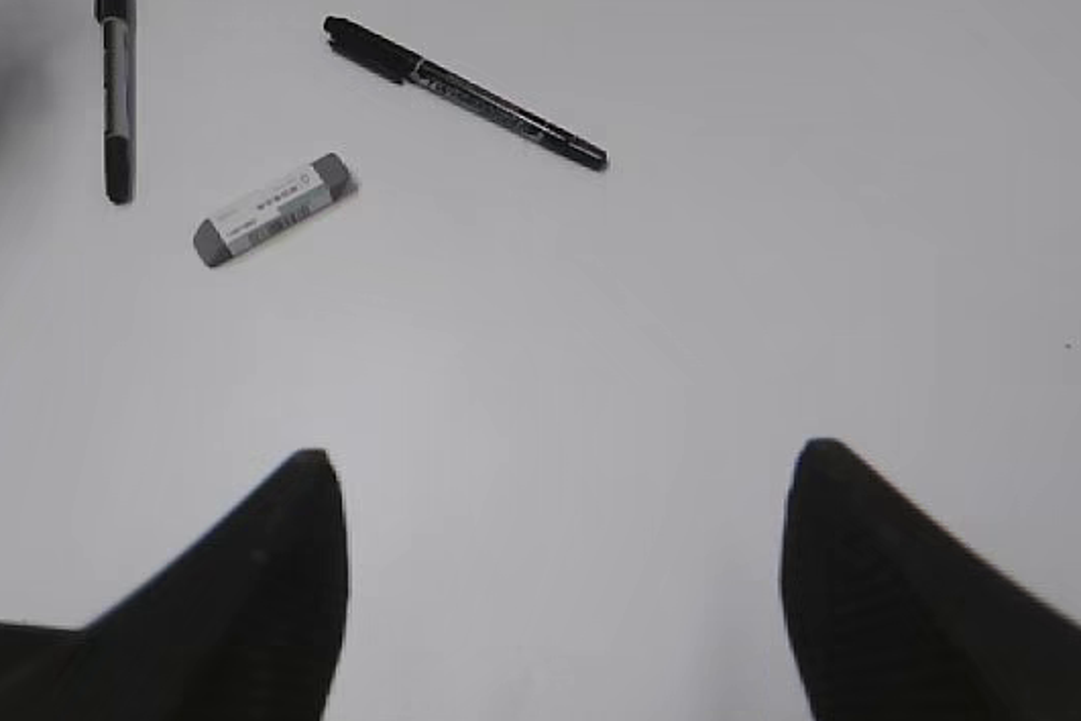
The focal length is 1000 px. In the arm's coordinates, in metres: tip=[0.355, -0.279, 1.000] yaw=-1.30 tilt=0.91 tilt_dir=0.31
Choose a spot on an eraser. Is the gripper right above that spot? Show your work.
Eraser: at (273, 204)
Going straight down, the gripper lands at: (594, 717)
Error right in the picture ≈ -0.118 m
Error up in the picture ≈ 0.185 m
Picture right, in the arm's axes = (cos(yaw), sin(yaw)) = (cos(-1.30), sin(-1.30)) = (0.267, -0.964)
Picture up, in the arm's axes = (-sin(yaw), cos(yaw)) = (0.964, 0.267)
Move = error right × picture right + error up × picture up = -0.118 × (0.267, -0.964) + 0.185 × (0.964, 0.267) = (0.147, 0.163) m
Goal = tip + move = (0.355, -0.279) + (0.147, 0.163) = (0.502, -0.116) m
Distance to move = √(0.147² + 0.163²) = 0.219 m
Lined up (within 0.02 m)? 0.219 ≥ 0.02, so no
